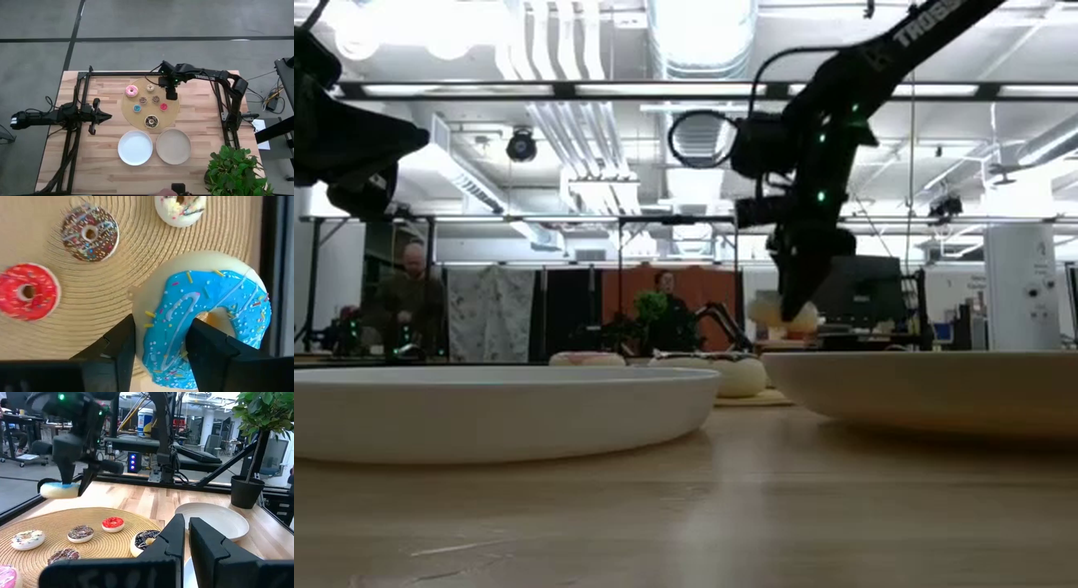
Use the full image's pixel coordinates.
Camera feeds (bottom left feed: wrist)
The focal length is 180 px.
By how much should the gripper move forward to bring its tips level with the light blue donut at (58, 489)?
10.6 inches
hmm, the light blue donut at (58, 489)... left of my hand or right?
left
